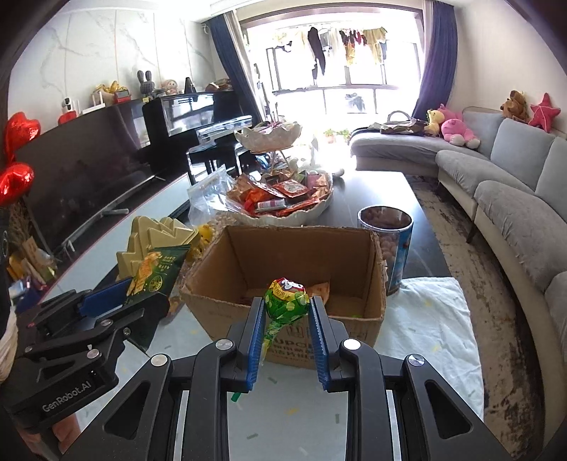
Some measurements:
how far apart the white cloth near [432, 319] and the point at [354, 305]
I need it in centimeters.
14.7
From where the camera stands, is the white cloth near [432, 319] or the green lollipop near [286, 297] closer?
green lollipop
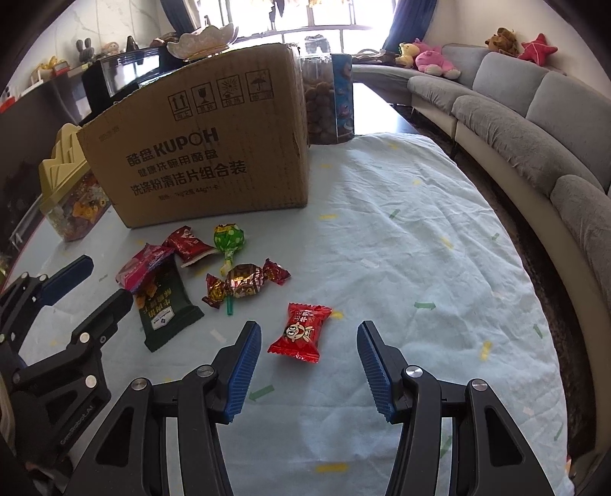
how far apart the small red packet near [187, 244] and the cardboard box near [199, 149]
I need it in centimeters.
8.0
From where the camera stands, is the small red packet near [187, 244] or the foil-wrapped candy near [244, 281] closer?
foil-wrapped candy
